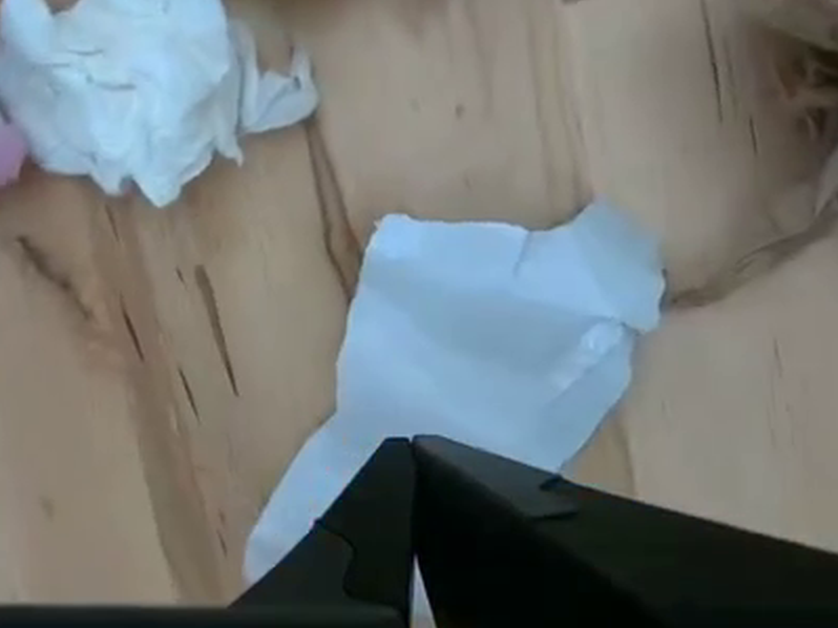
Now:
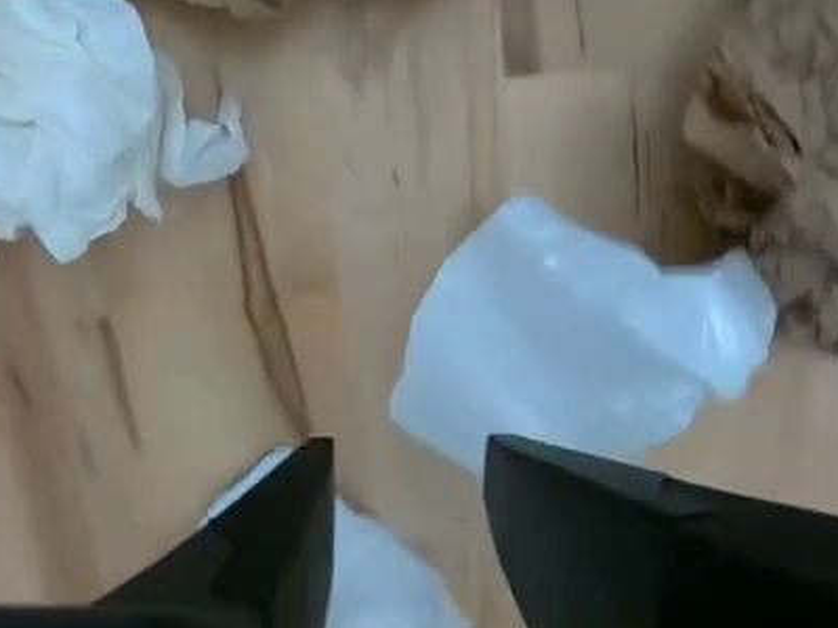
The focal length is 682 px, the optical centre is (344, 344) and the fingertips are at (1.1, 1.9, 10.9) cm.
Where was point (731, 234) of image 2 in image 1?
[828, 124]
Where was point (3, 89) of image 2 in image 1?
[105, 60]
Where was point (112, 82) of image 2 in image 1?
[191, 41]
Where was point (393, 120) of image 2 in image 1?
[454, 56]
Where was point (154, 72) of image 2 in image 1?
[227, 29]
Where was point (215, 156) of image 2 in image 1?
[288, 103]
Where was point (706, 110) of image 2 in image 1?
out of view
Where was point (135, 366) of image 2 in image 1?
[228, 307]
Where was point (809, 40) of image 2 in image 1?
out of view
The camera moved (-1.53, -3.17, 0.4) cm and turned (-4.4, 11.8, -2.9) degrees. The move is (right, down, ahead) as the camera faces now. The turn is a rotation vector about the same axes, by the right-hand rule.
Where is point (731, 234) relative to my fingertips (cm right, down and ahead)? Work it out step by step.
Match in image 1: (828, 124)
Lens distortion: small
Without the rotation = (828, 124) rotated by (4.4, -11.8, 2.9) degrees = (661, 113)
Parallax in y = 113 - 234 = -121 px
Pixels from centre = 113 - 344 = -231 px
Depth = (focal length × move down - pixels from centre × move ahead) / parallax = (682 × (-3.17) - (-231) × 0.4) / (-121) = (-2161.94 - (-92.4)) / (-121) = -2069.54 / (-121) = 17.1 cm
Right of the camera = (x - centre x) × depth / focal length = (731 - 344) × 17.1 / 682 = 9.7 cm
Down from the camera = (y - centre y) × depth / focal length = (234 - 344) × 17.1 / 682 = -2.8 cm
Offset = (right, down, depth) - fingertips = (9.7, -2.8, 17.1) - (1.1, 1.9, 10.9) = (8.6, -4.7, 6.2) cm
Between the fingers? no
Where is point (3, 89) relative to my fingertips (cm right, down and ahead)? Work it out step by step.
Match in image 1: (105, 60)
Lens distortion: small
Without the rotation = (105, 60) rotated by (4.4, -11.8, 2.9) degrees = (-62, -55)
Parallax in y = -55 - 89 = -144 px
Pixels from centre = -55 - 344 = -399 px
Depth = (focal length × move down - pixels from centre × move ahead) / parallax = (682 × (-3.17) - (-399) × 0.4) / (-144) = (-2161.94 - (-159.6)) / (-144) = -2002.34 / (-144) = 13.9 cm
Right of the camera = (x - centre x) × depth / focal length = (3 - 344) × 13.9 / 682 = -7.0 cm
Down from the camera = (y - centre y) × depth / focal length = (89 - 344) × 13.9 / 682 = -5.2 cm
Offset = (right, down, depth) - fingertips = (-7.0, -5.2, 13.9) - (1.1, 1.9, 10.9) = (-8.1, -7.1, 3.0) cm
Between the fingers? no
